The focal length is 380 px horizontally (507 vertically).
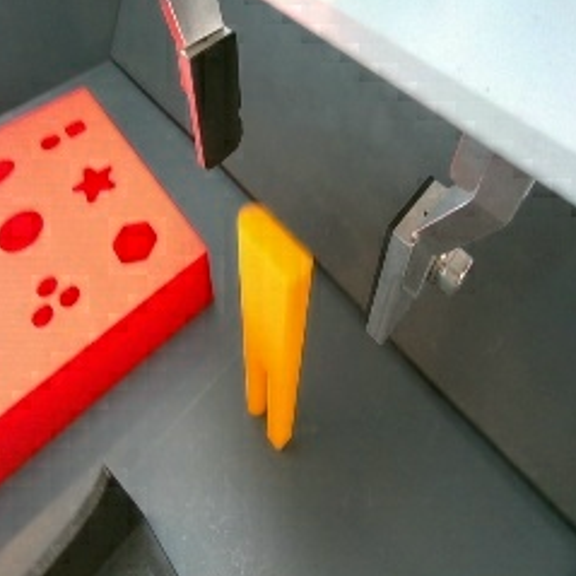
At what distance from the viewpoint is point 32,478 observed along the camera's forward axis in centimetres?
25.7

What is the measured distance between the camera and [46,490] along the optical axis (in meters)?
0.25

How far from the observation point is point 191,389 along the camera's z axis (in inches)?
11.63

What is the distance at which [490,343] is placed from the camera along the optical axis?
279 millimetres

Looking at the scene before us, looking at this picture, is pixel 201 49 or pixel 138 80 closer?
pixel 201 49

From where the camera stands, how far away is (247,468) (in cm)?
26.9

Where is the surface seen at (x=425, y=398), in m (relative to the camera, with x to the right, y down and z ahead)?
(0.110, 0.067, 0.303)

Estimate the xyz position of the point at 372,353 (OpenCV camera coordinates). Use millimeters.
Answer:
(71, 41, 319)

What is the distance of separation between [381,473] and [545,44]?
248 millimetres

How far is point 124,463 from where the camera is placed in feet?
0.87

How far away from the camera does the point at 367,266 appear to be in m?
0.33

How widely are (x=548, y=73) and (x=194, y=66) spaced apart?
10.7 cm

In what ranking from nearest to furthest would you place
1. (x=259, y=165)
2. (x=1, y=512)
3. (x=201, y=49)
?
(x=201, y=49), (x=1, y=512), (x=259, y=165)

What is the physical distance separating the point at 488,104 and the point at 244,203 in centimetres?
33.5

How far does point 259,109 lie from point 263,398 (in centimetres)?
22.5

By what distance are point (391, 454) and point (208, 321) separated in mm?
169

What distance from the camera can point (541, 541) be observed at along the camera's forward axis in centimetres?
25.8

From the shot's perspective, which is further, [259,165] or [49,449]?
[259,165]

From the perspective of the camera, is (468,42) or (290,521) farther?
(290,521)

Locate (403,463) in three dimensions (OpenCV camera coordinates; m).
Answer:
(0.085, 0.097, 0.277)

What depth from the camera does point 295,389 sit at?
0.23 m

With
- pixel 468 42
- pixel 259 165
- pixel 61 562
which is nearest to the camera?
pixel 468 42

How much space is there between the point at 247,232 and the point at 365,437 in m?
0.17
